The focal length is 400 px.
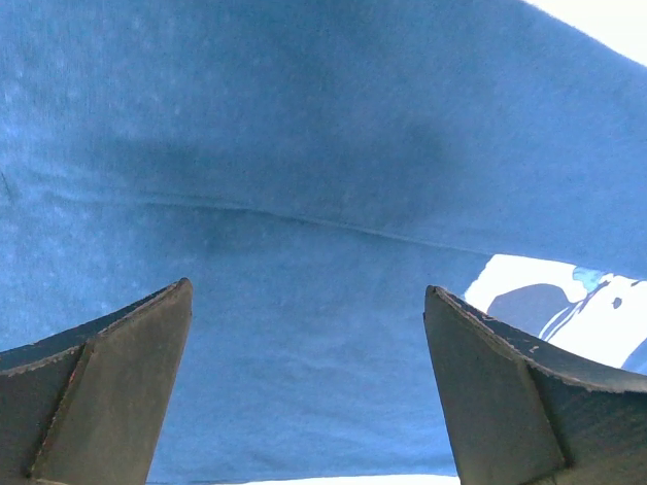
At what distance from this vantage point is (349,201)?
0.612 feet

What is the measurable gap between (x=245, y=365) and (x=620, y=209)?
23.3cm

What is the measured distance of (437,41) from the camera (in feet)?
0.526

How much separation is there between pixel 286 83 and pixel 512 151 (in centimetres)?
11.4

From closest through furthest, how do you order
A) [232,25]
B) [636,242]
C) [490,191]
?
[232,25], [490,191], [636,242]

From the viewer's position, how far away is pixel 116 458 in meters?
0.096

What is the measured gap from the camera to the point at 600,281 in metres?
0.259

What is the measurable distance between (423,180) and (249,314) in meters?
0.108

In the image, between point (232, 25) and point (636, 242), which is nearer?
point (232, 25)

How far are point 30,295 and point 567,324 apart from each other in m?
0.312

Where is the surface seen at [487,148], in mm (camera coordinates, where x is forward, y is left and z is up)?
(190, -78, 44)

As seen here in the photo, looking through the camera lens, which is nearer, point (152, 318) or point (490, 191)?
point (152, 318)

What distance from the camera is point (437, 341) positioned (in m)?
0.133

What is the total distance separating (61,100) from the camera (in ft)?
0.457

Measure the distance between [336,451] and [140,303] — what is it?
8.63 inches

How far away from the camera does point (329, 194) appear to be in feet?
0.598

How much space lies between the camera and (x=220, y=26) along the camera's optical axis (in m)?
0.140

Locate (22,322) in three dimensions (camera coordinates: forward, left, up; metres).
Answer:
(0.178, 0.135, -0.036)

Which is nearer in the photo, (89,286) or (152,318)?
(152,318)

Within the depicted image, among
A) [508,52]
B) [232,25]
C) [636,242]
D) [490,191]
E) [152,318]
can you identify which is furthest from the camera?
[636,242]

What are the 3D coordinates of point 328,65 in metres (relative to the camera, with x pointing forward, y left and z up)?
(0.155, -0.002, 0.068)

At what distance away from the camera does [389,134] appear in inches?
6.89
